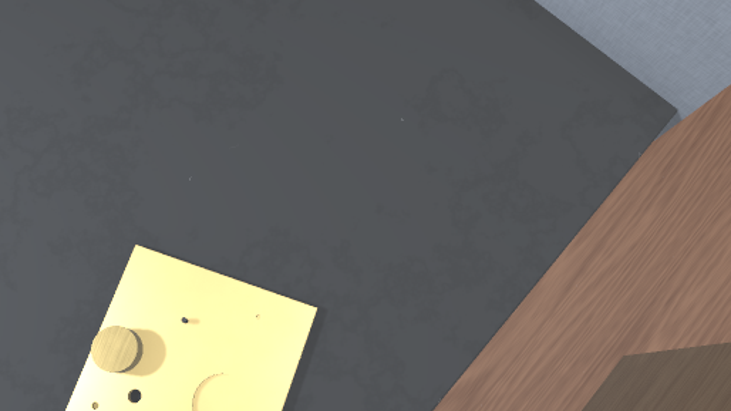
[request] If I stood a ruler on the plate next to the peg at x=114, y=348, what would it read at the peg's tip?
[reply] Approx. 0.8 inches.
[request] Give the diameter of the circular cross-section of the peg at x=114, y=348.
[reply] Approx. 1.6 inches.
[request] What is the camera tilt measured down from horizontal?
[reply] Approx. 74 degrees.
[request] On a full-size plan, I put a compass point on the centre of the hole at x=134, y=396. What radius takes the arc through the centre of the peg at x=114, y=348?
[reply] Approx. 1.7 inches.
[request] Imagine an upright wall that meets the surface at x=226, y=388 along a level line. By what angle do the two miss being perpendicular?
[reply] Approx. 0 degrees.
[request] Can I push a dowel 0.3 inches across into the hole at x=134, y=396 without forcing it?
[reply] Yes.
